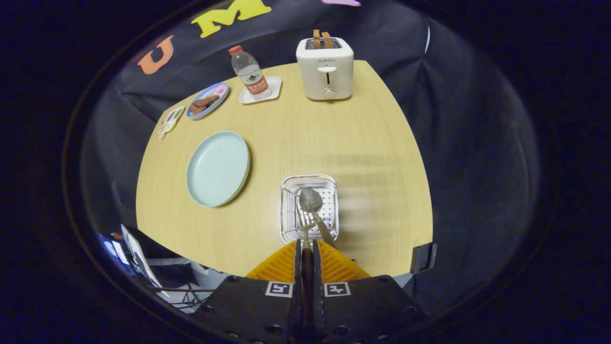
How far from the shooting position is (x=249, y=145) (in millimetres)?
360

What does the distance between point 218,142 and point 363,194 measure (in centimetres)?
39.4

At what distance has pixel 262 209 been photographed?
0.31 m

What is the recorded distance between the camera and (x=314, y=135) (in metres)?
0.35

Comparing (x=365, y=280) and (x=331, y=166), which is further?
(x=331, y=166)

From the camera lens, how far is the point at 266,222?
301 millimetres

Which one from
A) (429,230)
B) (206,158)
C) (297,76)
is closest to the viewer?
(429,230)

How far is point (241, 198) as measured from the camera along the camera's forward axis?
321mm

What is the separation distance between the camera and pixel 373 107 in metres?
0.36

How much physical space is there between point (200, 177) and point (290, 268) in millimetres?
385

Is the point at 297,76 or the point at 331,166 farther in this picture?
the point at 297,76

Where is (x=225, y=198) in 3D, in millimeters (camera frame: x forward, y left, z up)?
(314, 196, -64)

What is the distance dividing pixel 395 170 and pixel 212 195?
0.44 m

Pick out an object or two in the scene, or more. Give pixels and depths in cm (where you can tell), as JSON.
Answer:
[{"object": "water bottle", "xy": [249, 74]}, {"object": "white toaster", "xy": [326, 69], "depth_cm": 24.8}, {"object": "small patterned dish", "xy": [206, 100], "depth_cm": 41.2}, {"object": "pale blue plate", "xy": [218, 168], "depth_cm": 34.4}, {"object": "wooden counter", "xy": [295, 144], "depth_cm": 34.7}, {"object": "white tray", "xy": [274, 90], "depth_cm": 41.0}]

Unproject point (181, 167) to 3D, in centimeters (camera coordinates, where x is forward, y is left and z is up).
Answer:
(37.1, 42.4, 2.8)

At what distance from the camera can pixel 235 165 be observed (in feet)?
1.11

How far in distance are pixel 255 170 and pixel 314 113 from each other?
221mm

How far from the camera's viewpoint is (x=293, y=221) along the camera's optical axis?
29.2 centimetres
